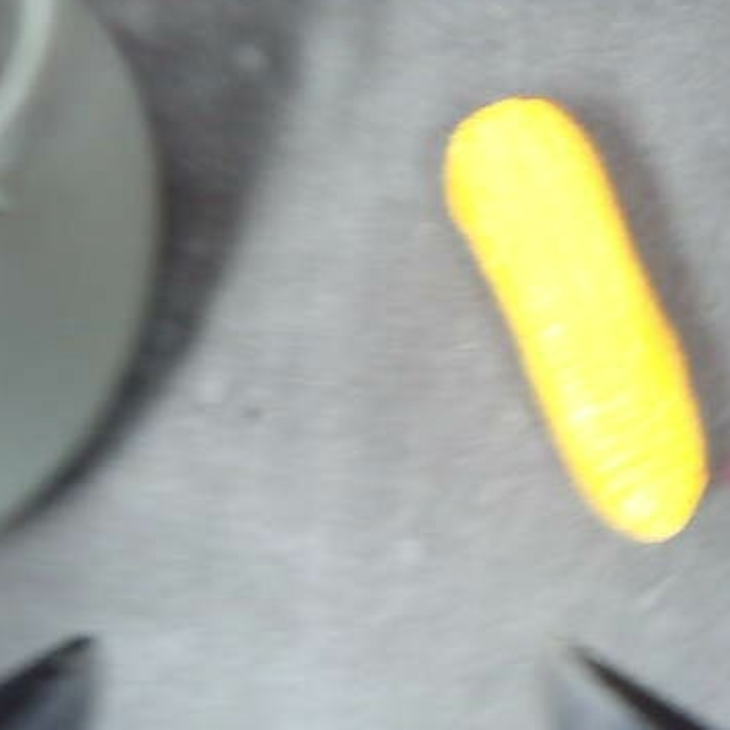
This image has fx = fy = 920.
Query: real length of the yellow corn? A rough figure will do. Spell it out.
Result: Thirteen centimetres.
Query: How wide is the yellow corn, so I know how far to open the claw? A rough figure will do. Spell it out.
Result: Four centimetres.
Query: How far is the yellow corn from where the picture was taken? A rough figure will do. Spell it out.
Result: Twenty-six centimetres.
